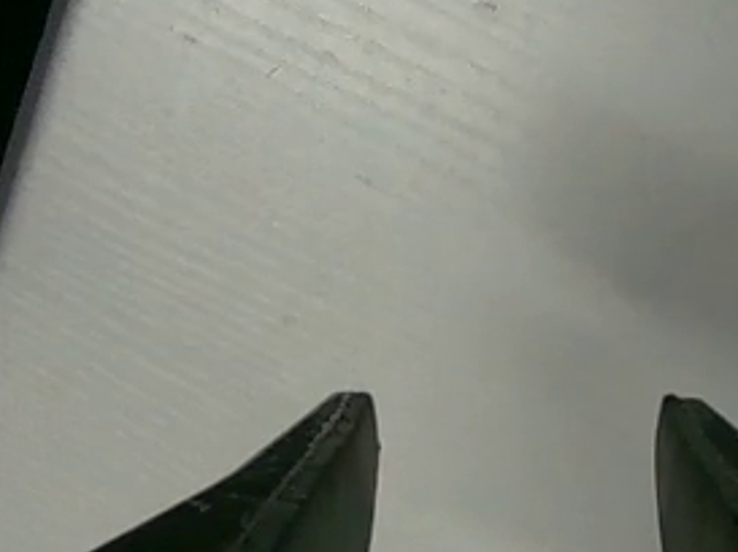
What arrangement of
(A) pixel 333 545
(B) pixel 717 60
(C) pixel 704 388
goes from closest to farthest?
(A) pixel 333 545 < (B) pixel 717 60 < (C) pixel 704 388

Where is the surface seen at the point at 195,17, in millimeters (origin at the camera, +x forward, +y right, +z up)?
(193, -30, 45)

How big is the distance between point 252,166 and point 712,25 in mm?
87

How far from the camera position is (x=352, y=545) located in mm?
137

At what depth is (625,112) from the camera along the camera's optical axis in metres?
0.176

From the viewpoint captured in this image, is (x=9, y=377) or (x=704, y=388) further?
(x=9, y=377)

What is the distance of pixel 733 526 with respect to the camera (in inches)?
3.65

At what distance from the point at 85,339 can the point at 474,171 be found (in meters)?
0.093

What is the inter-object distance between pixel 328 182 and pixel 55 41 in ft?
0.184

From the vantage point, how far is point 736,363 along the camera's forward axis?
189mm

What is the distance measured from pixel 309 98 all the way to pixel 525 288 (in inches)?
2.04

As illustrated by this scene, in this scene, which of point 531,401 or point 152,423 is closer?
point 531,401

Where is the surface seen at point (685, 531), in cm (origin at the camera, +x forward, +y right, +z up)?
(12.2, 3.7, -3.0)

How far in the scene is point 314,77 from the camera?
190 millimetres

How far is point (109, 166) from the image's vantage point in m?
0.211

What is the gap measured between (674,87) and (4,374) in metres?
0.155

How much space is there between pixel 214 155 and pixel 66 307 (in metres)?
0.051

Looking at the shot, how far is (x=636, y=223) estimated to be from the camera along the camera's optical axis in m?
0.183

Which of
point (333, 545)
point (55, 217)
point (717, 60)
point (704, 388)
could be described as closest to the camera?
point (333, 545)

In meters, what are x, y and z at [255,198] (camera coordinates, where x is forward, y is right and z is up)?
(0.204, -0.021, 0.014)

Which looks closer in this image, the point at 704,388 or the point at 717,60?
the point at 717,60

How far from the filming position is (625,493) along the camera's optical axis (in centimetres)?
20.8

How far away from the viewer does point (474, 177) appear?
18.9cm
